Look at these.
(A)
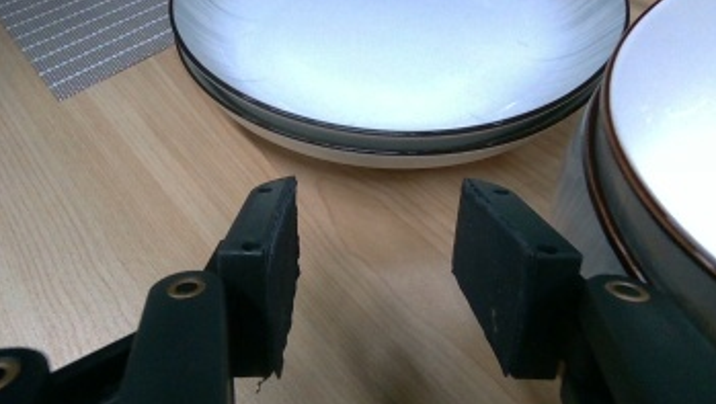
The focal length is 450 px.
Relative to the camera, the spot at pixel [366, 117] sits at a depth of 17 centimeters.
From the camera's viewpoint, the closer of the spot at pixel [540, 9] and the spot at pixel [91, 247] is the spot at pixel [91, 247].
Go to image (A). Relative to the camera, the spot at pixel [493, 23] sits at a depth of 21 centimeters.
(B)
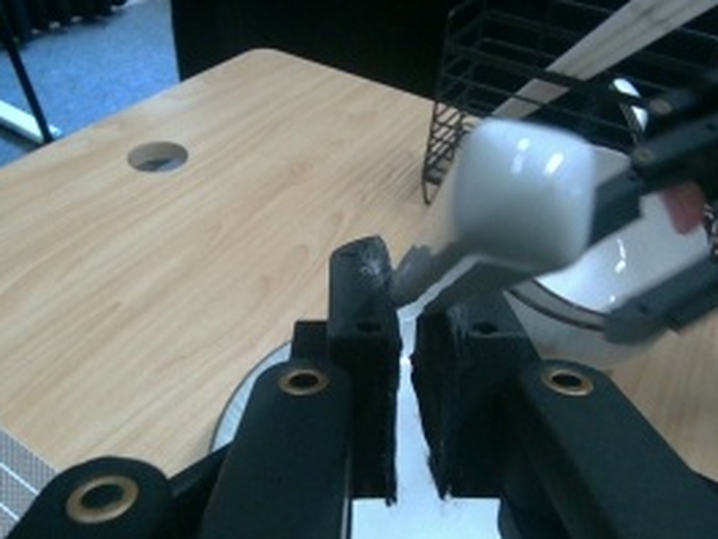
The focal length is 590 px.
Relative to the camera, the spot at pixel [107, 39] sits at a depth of 215 centimeters.
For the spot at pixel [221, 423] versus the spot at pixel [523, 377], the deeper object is the spot at pixel [221, 423].
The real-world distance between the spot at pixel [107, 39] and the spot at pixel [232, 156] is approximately 199 centimeters.
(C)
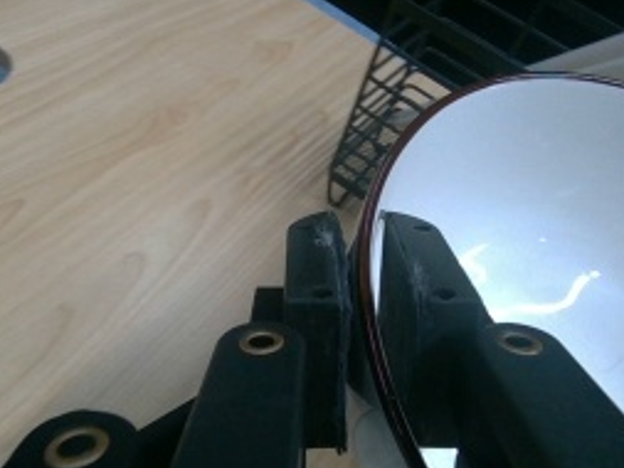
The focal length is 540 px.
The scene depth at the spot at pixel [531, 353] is 7 centimeters.
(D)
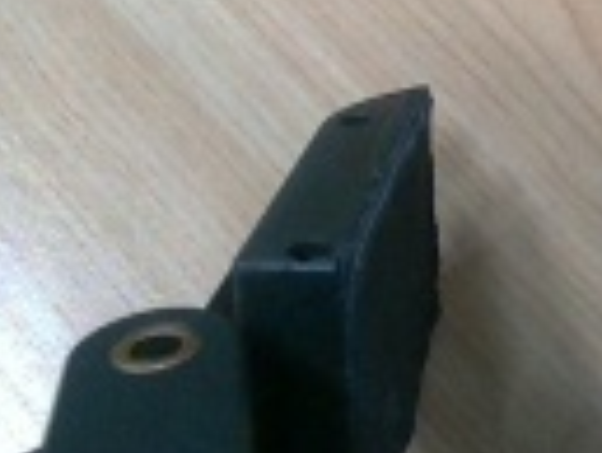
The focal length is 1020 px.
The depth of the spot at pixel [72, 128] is 13 centimeters.
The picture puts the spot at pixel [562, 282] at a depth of 11 centimeters.
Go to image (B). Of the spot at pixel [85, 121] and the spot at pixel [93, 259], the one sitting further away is the spot at pixel [85, 121].
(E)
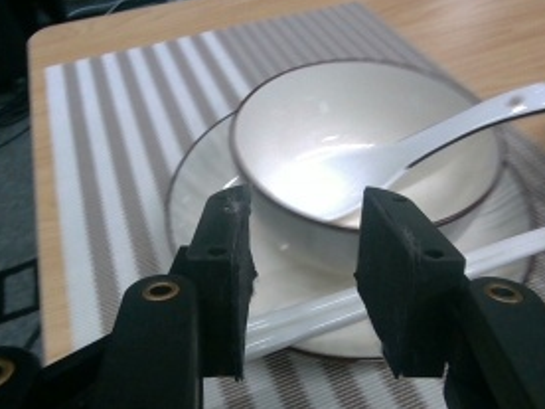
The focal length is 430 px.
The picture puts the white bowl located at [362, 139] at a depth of 24 centimeters.
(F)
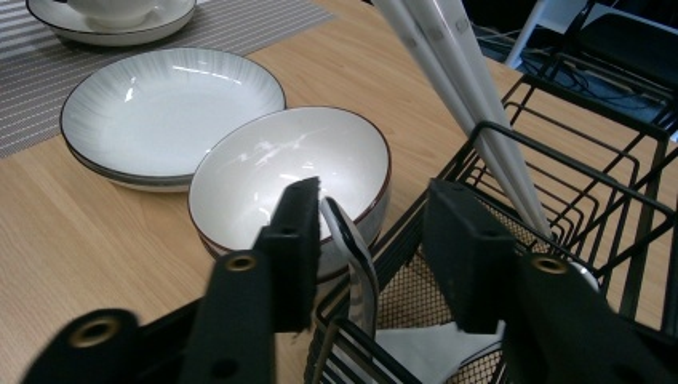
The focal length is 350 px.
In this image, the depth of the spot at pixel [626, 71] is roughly 102 centimeters.
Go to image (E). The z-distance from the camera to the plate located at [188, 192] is 23 centimeters.
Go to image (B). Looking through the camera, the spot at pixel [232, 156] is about 50 centimeters away.
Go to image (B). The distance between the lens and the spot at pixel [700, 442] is 32 centimeters.
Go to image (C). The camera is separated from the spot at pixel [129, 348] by 23 centimeters.
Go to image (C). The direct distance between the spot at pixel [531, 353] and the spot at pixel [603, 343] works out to 12 centimeters.
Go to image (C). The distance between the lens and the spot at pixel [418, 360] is 8 centimeters.
